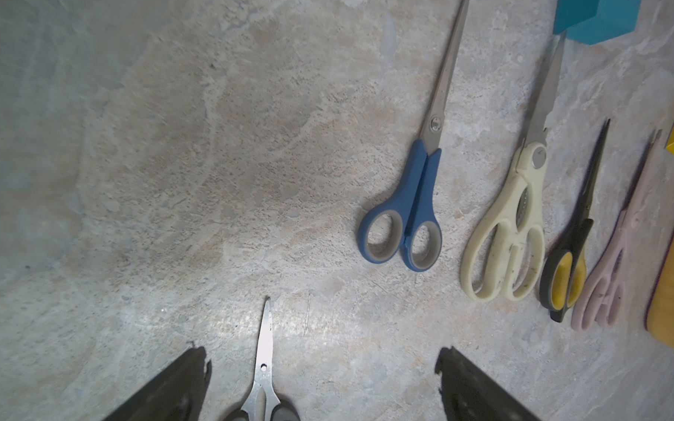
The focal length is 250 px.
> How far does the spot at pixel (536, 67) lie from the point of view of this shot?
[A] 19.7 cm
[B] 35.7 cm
A
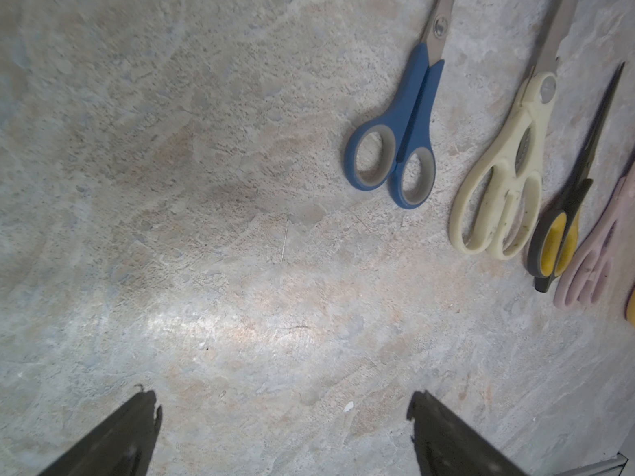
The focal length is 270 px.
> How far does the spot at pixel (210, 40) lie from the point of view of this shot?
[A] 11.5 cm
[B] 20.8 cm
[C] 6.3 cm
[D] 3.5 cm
A
